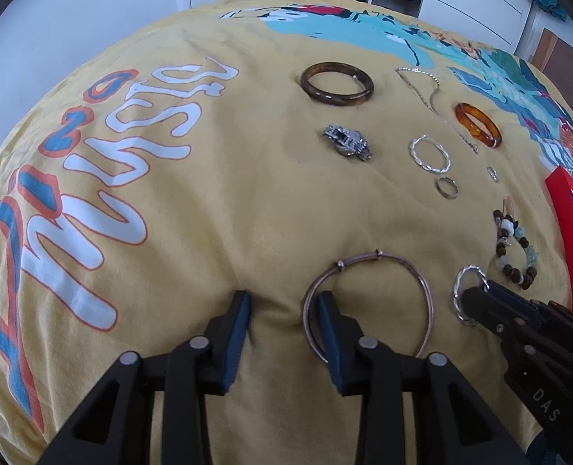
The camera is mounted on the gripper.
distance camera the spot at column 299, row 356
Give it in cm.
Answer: about 9.3 cm
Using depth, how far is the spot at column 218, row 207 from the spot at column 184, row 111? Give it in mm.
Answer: about 107 mm
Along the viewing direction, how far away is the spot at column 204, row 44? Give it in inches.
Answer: about 9.7 in
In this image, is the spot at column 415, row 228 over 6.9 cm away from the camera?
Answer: yes
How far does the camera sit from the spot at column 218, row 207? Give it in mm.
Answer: about 121 mm
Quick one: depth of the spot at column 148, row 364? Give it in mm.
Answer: about 63 mm
